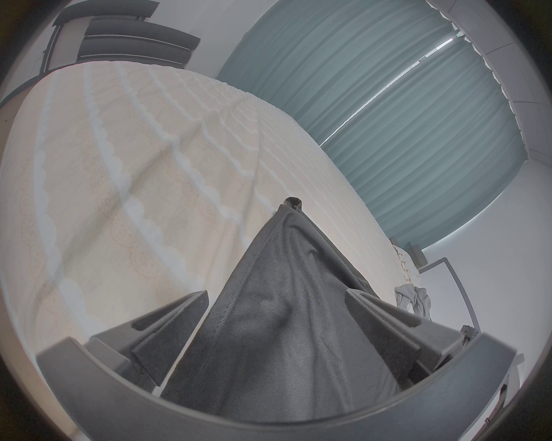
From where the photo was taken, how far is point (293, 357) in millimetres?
110

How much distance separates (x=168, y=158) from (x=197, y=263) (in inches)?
4.72

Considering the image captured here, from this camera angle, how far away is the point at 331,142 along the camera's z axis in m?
1.36

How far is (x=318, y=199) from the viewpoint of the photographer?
36.9 centimetres

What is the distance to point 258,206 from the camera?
20.1 centimetres

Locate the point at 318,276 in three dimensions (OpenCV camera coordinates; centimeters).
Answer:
(6.0, 7.9, 19.8)

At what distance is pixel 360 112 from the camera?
1115mm

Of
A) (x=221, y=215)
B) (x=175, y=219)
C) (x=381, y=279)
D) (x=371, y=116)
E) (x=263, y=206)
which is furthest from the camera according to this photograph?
(x=371, y=116)

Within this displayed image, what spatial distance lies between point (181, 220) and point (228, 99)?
1.468ft

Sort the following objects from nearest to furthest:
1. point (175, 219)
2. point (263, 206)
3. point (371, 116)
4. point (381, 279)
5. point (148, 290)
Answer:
point (148, 290)
point (175, 219)
point (263, 206)
point (381, 279)
point (371, 116)

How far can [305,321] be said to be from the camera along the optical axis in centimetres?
14.6

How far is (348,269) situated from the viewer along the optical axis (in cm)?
24.1

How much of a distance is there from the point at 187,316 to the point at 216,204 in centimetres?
11.5

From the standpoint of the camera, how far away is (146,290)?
7.5 cm

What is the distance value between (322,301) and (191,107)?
399 millimetres

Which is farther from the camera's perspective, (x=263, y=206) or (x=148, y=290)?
(x=263, y=206)

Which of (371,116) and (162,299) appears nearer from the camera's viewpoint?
(162,299)

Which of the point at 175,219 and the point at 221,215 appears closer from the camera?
the point at 175,219

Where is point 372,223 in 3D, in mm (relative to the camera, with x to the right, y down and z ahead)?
(639, 19, 876)

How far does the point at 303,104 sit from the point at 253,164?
1575 millimetres

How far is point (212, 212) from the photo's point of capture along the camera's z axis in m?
0.15

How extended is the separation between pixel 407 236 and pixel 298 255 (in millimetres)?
1987

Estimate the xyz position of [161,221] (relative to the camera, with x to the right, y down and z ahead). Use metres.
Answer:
(-0.096, 0.001, 0.106)
